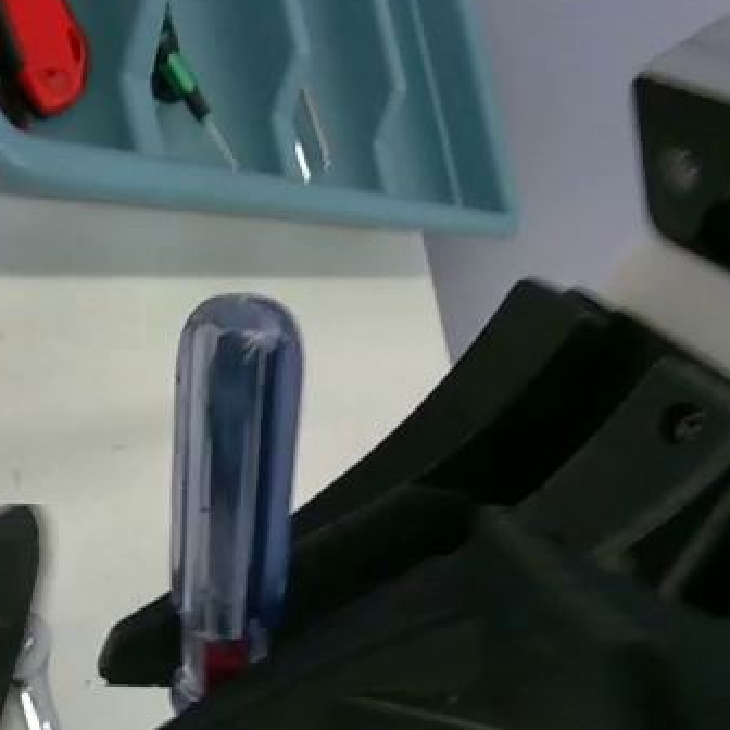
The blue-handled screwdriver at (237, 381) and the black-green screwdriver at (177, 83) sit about 383 mm from each other.
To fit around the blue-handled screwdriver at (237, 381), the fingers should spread 20 mm.
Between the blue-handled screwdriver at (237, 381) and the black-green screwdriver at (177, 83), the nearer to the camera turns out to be the blue-handled screwdriver.
